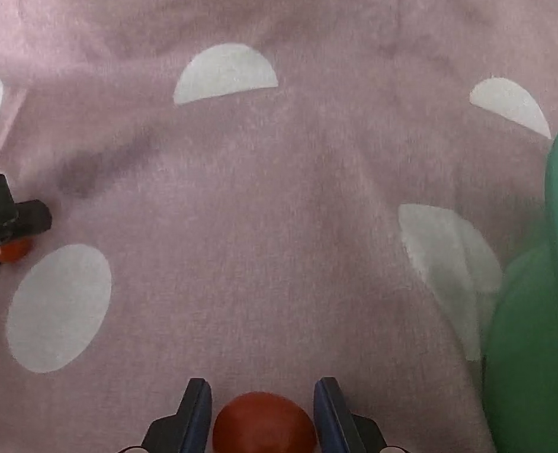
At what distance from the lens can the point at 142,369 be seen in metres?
0.13

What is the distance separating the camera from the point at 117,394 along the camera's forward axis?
0.12m

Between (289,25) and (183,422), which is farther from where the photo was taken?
(289,25)

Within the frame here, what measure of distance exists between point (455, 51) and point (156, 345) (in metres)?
0.27

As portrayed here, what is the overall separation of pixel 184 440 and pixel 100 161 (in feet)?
0.50

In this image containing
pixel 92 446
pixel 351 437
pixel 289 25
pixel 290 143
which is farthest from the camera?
pixel 289 25

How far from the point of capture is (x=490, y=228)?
150mm

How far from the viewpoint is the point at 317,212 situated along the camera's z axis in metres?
0.15

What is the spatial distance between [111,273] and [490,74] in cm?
28.7

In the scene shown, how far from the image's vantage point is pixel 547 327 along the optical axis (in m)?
0.07

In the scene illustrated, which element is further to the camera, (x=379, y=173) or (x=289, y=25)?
(x=289, y=25)

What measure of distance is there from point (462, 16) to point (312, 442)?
0.28m

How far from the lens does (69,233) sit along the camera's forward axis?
178 mm

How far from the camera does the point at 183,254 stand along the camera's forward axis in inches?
6.33

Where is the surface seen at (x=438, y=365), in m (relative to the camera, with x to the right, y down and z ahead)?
(0.046, 0.038, 0.092)

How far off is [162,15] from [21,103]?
110 millimetres

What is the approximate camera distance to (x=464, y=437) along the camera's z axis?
0.255ft

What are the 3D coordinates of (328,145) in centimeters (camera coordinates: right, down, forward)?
(2.1, -3.5, 15.4)

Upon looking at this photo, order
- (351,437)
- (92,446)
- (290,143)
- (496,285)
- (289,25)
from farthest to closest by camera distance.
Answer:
1. (289,25)
2. (290,143)
3. (496,285)
4. (92,446)
5. (351,437)

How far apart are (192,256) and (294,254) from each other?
4.6 cm

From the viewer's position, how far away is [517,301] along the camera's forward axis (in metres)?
0.09

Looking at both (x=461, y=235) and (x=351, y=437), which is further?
(x=461, y=235)

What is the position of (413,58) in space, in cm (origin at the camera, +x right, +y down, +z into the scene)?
(9.4, -12.2, 22.8)
